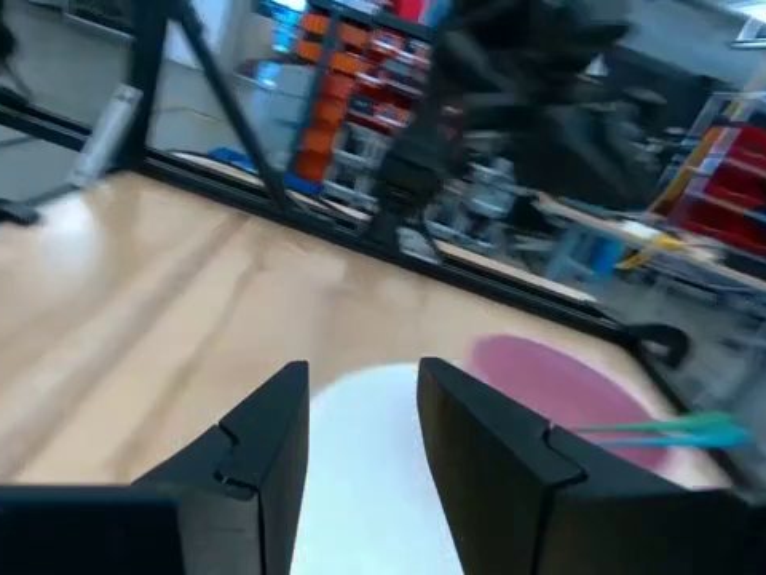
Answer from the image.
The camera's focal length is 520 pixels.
the utensil at (677,430) sideways distance from gripper (cm; positive means right): +24.0
depth of the utensil at (677,430) (cm): 35.0
the bowl at (565,380) approach depth from the jaw tips (cm): 28.3
horizontal and vertical TCP correction for the bowl at (565,380) (cm; use signs: + is right and up): +20.3, -16.8
vertical error from the gripper axis to the utensil at (677,430), wrist view (cm; positive means up): -15.7
